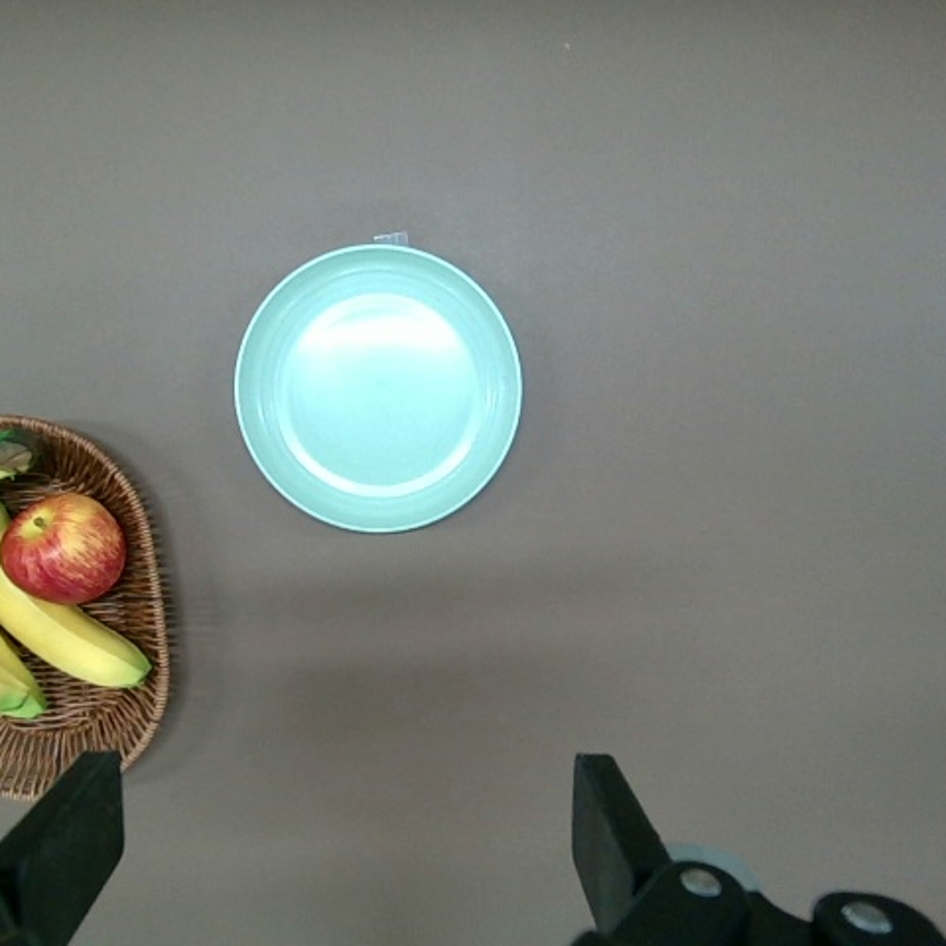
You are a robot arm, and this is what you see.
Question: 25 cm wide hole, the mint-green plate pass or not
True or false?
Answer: true

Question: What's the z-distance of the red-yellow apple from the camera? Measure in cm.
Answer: 49.7 cm

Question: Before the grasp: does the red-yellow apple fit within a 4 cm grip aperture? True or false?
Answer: false

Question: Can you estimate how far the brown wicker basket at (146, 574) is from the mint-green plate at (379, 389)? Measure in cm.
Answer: 21.2 cm

